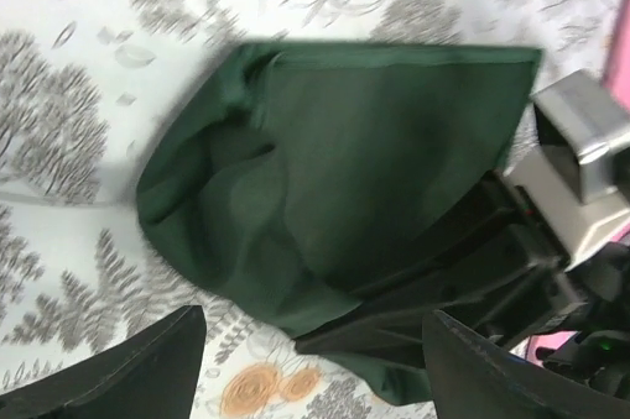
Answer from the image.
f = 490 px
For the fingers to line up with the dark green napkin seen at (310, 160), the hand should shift 0.2 centimeters left.
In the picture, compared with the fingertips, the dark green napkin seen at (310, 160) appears higher.
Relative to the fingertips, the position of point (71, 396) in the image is lower.
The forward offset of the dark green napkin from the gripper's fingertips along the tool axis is 9.5 centimeters.
